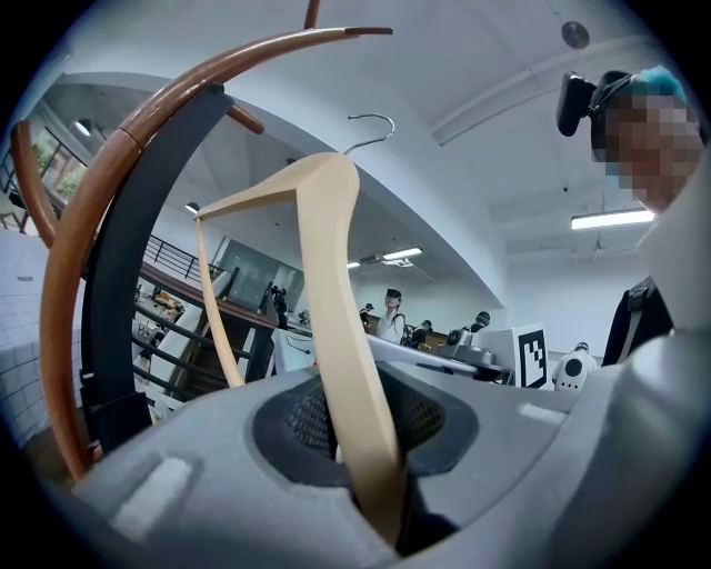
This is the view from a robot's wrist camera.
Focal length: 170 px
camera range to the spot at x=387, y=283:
5.150 meters.
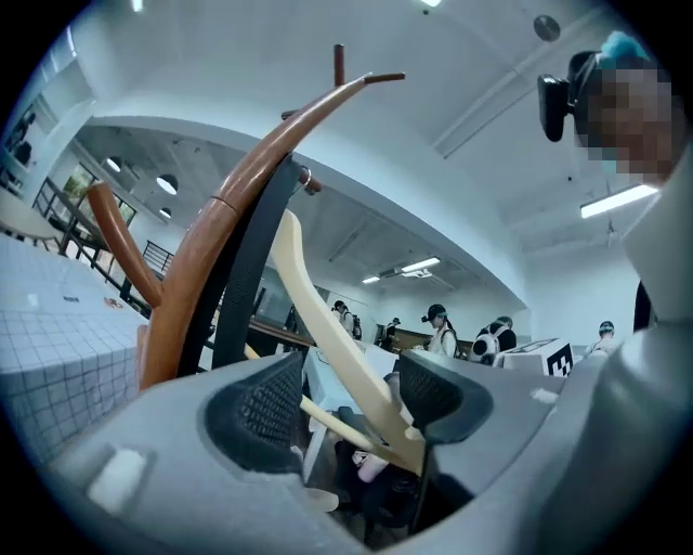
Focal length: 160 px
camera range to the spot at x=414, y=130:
1.567 meters.
